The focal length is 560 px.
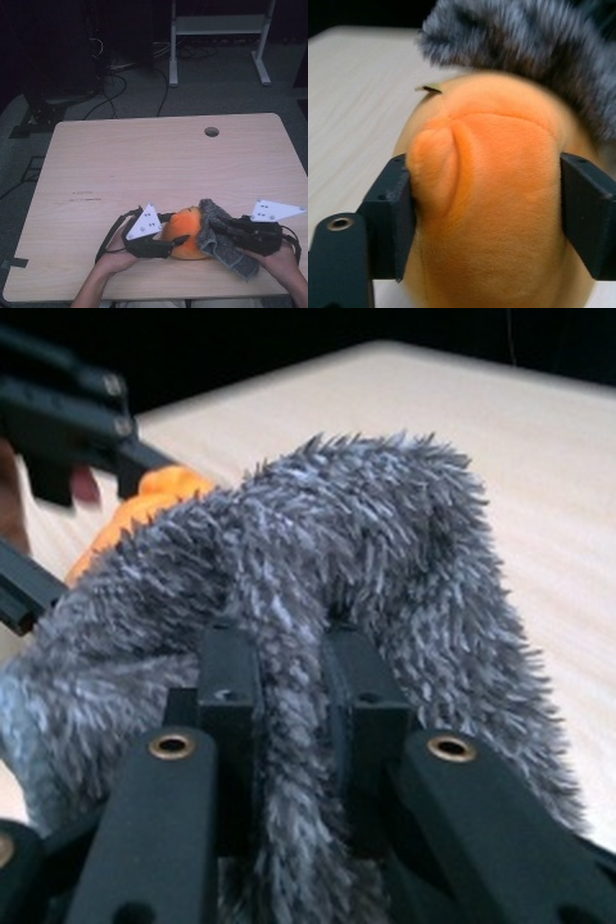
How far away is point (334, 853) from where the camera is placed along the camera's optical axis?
7.7 centimetres

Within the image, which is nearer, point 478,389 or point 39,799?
point 39,799

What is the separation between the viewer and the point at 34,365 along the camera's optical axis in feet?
0.60

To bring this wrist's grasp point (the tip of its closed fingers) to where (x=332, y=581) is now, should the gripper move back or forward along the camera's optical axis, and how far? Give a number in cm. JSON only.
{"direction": "back", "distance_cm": 2.0}

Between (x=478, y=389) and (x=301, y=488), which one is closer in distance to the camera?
(x=301, y=488)

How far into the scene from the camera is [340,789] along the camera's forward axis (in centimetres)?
7.9

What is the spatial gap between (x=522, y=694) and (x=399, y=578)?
0.03 meters

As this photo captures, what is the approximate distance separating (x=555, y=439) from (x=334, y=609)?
0.43m

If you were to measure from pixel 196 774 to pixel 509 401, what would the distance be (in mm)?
545

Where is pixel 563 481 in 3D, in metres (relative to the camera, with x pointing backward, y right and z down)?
(-0.406, 0.170, -0.091)

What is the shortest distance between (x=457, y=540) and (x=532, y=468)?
0.36 metres

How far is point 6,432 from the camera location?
18.0 centimetres

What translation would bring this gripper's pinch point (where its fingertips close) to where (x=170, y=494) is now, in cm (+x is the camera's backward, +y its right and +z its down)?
(-5.5, -3.4, -4.4)

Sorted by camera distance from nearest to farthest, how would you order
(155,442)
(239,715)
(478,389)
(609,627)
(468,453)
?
(239,715), (609,627), (468,453), (155,442), (478,389)

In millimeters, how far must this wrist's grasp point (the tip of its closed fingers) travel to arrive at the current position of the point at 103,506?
343

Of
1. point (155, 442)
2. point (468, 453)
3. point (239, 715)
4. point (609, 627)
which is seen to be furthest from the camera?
point (155, 442)

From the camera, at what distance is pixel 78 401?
183mm

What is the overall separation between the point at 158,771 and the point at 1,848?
18mm

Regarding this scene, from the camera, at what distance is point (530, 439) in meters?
0.46

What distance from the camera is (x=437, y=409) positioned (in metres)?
0.52

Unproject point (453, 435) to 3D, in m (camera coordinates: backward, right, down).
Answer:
(-0.476, 0.115, -0.147)

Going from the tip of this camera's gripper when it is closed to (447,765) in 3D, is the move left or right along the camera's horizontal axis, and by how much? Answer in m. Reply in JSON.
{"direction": "right", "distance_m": 0.024}

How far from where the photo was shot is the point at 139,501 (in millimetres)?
173

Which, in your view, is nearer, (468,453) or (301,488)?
(301,488)

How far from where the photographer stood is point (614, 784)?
223 millimetres

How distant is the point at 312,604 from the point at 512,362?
5.410 ft

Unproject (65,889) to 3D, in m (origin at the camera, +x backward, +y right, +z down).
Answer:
(-0.060, -0.028, 0.032)
